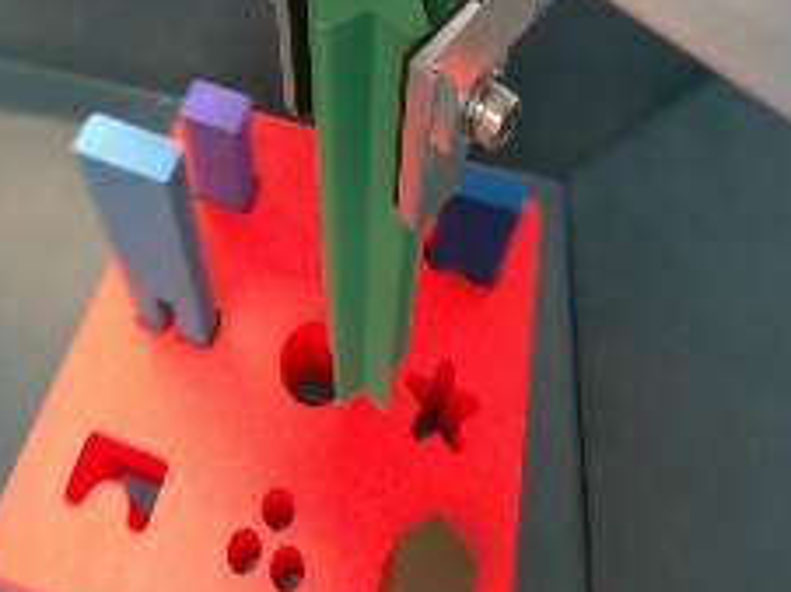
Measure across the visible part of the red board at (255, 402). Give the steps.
True size ≈ 22.9 cm
Edge pixels: (76, 343), (521, 491)
Apparent size = √((521 − 76)² + (491 − 343)²) = 469 px
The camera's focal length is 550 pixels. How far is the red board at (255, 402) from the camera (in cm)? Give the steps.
Distance from the camera = focal length × true size / apparent size = 550 × 22.9 / 469 = 26.9 cm
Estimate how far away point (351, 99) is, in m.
0.136
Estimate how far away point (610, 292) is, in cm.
34.1
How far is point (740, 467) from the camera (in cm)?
25.6
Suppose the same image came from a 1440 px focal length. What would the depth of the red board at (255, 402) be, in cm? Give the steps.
Distance from the camera = focal length × true size / apparent size = 1440 × 22.9 / 469 = 70.3 cm
